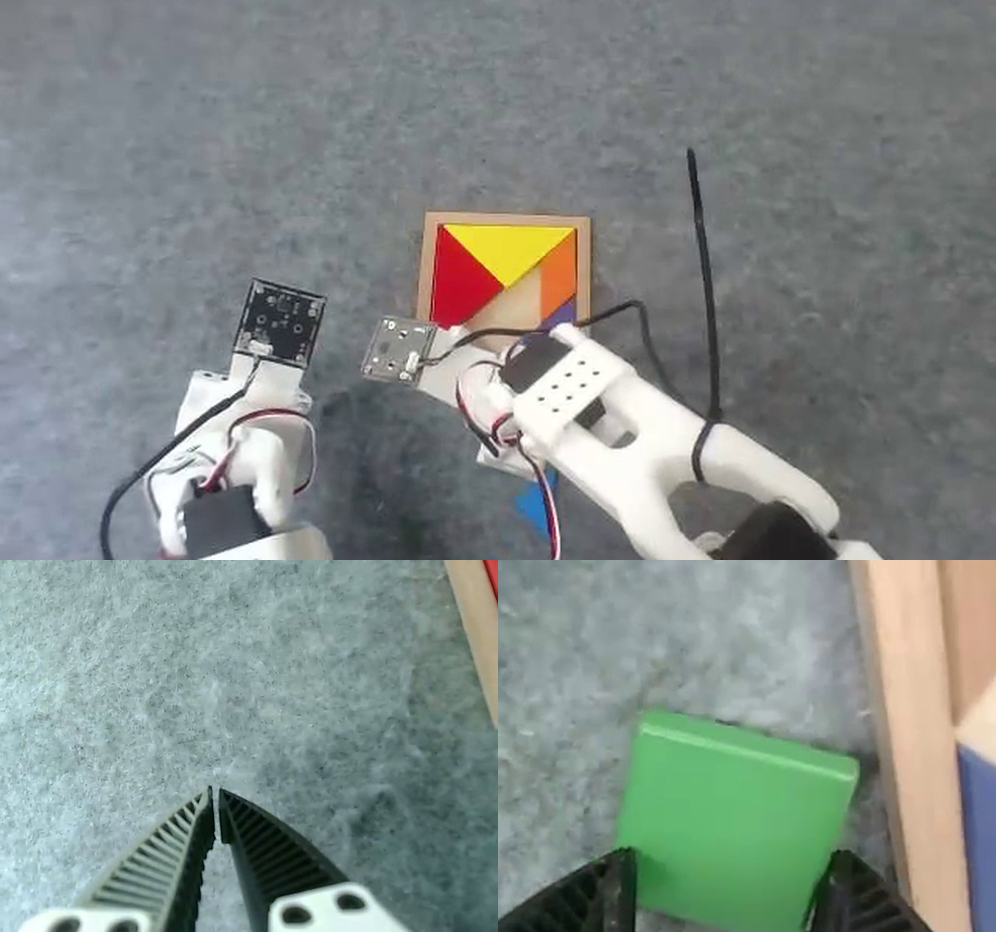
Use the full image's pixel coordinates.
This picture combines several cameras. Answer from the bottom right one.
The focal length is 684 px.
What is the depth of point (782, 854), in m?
0.13
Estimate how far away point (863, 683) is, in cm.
12.0
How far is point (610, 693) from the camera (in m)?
0.12
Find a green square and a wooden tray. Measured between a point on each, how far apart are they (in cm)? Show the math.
Green square: at (733, 815), depth: about 12.4 cm
Wooden tray: at (882, 627), depth: about 11.1 cm
Gap in the image plane: about 3.9 cm
Depth gap = 12.4 - 11.1 = 1.3 cm
Total distance = sqrt(gap in the image plane^2 + depth gap^2) = sqrt(3.9^2 + 1.3^2) = 4.1 cm
